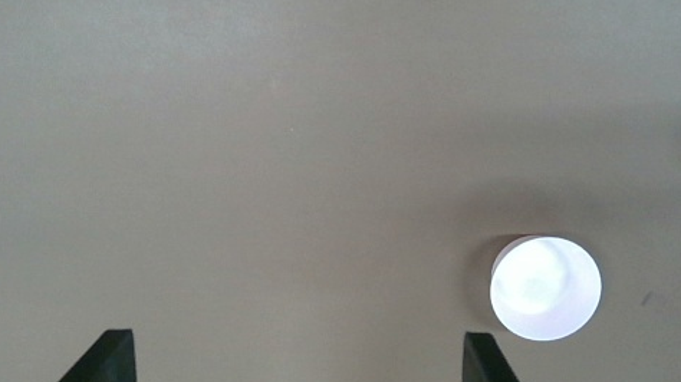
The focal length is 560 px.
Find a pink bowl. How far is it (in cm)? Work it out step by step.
Pixel: (545, 286)
Edges: (490, 288), (601, 288)
Size in the image = 601 - 490 = 111 px
Actual size ≈ 12.4 cm
Depth = focal length * actual size / size in the image = 560 * 12.4 / 111 = 62.6 cm
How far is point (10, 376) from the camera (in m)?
0.692
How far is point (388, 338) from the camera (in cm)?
66.2
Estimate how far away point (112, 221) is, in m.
0.652
